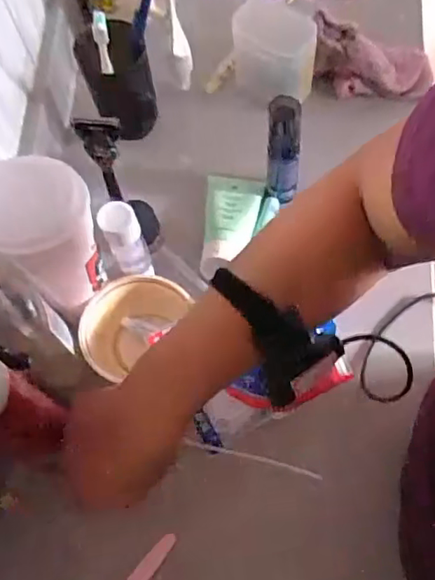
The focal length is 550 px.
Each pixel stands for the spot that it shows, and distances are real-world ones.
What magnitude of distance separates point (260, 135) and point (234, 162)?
0.047m

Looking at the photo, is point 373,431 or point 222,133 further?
point 222,133

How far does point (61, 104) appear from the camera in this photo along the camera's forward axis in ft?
2.570

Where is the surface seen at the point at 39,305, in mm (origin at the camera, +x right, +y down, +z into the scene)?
(-148, 18, 498)

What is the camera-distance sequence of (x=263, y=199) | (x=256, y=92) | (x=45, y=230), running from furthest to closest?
1. (x=256, y=92)
2. (x=263, y=199)
3. (x=45, y=230)

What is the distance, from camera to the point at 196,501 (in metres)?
0.530

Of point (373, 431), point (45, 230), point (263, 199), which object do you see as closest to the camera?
point (45, 230)

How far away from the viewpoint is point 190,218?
0.696 meters

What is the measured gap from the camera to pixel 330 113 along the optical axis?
729mm

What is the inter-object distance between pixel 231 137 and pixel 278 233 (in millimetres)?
381

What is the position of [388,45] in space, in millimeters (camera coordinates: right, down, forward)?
(208, -282, 716)

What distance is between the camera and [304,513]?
53.3cm

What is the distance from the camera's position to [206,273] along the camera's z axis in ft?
2.027

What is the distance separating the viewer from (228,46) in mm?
761

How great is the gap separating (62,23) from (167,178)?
0.721 ft

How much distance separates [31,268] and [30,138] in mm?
217

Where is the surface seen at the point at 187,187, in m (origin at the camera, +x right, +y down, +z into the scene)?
(-0.031, -0.112, 0.696)

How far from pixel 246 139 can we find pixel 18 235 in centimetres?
37.2

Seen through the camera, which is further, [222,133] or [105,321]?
[222,133]

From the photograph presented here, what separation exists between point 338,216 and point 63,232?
23.3cm

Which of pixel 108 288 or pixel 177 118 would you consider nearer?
pixel 108 288

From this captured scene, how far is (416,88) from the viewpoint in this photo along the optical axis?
2.387 feet

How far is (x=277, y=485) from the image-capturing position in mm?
544
